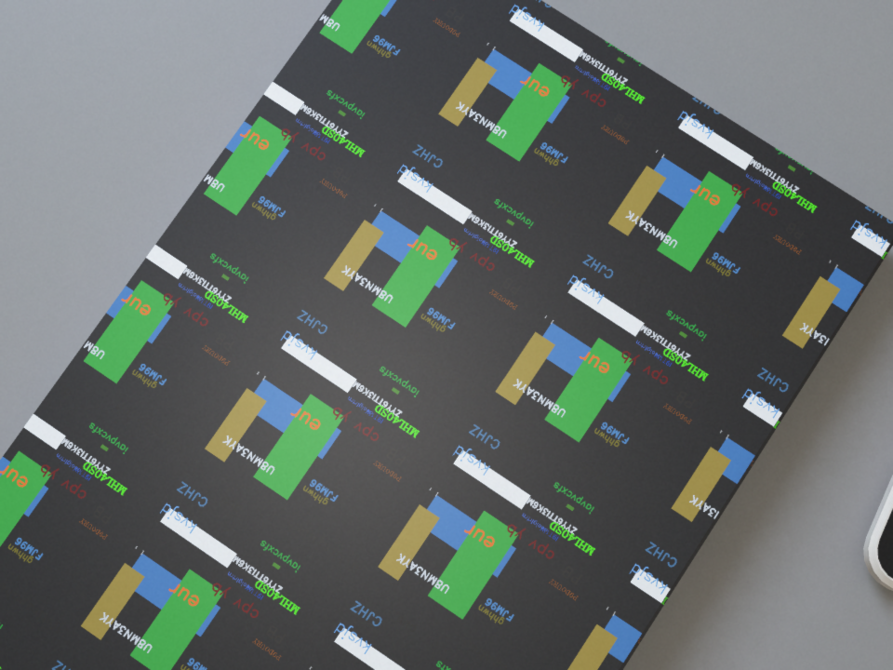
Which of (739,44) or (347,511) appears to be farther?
(739,44)

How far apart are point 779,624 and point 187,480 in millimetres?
165

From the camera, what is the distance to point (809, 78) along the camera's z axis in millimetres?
439

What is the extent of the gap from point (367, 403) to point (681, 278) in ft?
0.299

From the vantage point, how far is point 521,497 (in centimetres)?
40.1

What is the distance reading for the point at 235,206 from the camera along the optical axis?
41.4cm

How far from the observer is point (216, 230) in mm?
413

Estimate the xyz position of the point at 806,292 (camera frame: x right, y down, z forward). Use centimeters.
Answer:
(9.7, -1.1, 41.0)

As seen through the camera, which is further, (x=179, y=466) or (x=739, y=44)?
(x=739, y=44)

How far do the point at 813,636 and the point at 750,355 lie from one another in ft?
0.258

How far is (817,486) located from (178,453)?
0.573ft

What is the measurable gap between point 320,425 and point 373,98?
3.62 inches

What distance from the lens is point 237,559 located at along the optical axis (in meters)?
0.398

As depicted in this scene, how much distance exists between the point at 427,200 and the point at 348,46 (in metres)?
0.049

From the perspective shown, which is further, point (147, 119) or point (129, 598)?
point (147, 119)

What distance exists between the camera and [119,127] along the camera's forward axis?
0.437 metres

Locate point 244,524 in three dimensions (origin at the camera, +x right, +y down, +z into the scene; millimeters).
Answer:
(-53, 50, 399)

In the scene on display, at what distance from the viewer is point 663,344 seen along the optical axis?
16.04 inches

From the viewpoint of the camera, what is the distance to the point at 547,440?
0.403 metres

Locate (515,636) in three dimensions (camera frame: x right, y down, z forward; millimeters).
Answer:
(18, 78, 394)

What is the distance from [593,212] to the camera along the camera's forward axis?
41.4 centimetres
